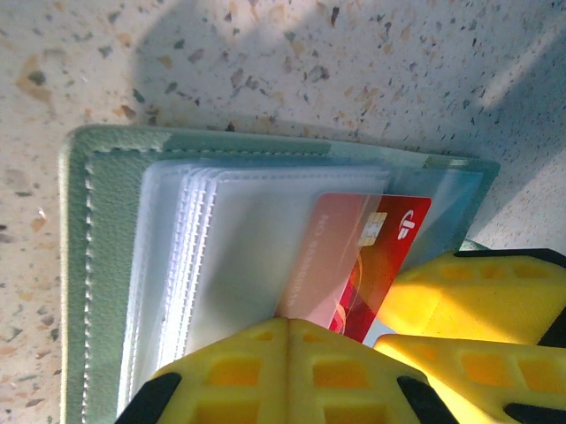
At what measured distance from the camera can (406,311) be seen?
0.128 meters

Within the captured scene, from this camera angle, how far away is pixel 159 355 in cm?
7.4

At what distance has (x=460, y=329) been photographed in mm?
125

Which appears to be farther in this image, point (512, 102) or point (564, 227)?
point (564, 227)

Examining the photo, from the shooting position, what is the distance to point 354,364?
0.226ft

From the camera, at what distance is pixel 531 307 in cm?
11.5

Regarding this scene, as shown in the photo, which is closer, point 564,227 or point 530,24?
point 530,24

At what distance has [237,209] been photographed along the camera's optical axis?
69mm

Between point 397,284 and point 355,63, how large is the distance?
0.081m

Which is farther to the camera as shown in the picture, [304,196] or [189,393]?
[304,196]

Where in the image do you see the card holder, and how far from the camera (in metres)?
(97, 265), 0.059 metres

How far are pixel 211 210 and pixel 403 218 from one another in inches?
2.62

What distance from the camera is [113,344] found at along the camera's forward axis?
68 millimetres

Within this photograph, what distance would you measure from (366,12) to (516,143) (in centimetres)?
12.9

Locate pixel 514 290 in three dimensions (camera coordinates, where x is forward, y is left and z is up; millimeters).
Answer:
(115, -78, -27)

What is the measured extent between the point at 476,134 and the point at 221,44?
0.375 feet

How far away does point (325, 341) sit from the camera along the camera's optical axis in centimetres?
7.6

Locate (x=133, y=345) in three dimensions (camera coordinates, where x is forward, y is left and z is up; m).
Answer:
(0.070, 0.031, -0.028)
